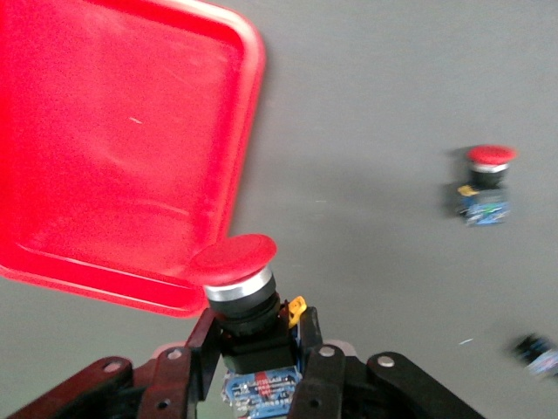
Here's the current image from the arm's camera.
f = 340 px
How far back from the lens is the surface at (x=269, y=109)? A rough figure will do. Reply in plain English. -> The surface at (x=269, y=109) has a depth from the camera of 333 mm.
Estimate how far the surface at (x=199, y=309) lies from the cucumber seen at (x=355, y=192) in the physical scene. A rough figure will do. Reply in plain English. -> I don't see any cucumber in this image.
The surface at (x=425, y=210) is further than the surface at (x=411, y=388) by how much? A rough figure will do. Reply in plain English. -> With the surface at (x=411, y=388) set to zero depth, the surface at (x=425, y=210) sits at 274 mm.
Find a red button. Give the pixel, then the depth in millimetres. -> (x=240, y=288), 130 mm
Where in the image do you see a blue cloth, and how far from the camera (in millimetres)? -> I can't answer that: there isn't a blue cloth in the photo.
